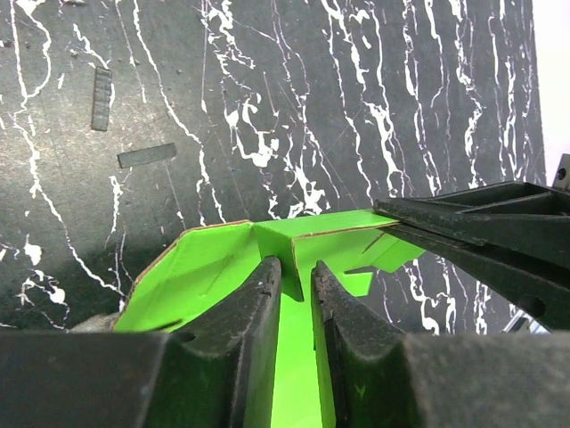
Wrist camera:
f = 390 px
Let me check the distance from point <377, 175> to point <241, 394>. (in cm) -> Roughly 27.9 centimeters
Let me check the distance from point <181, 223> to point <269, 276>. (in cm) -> Roughly 10.8 centimeters
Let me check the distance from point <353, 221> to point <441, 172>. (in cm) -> Roughly 25.6 centimeters
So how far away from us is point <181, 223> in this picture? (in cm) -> Roughly 21.4 centimeters
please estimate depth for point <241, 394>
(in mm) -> Roughly 63 millimeters
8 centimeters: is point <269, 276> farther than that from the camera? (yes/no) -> Yes
